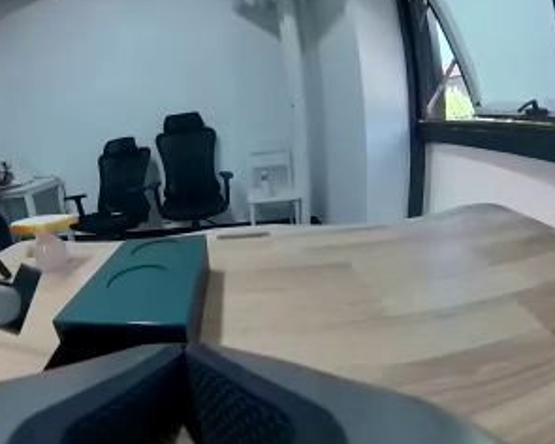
checking depth order, the spot at pixel [388, 301] or the spot at pixel [149, 76] nearer the camera? the spot at pixel [388, 301]
What's the depth to the spot at pixel [386, 322]? roughly 0.352 metres
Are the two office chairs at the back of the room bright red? No, those office chairs are black.
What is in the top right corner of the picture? It is a window with a dark frame.
Guess how far the spot at pixel [206, 61] is from the lens. roughly 2.157 metres
What's the additional depth of the spot at pixel [373, 25] compared with the box at [140, 279]? roughly 0.974 metres
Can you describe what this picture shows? A gripper's dark fingers reach over a wooden table with objects on it, in a room with pale walls, chairs and a window.
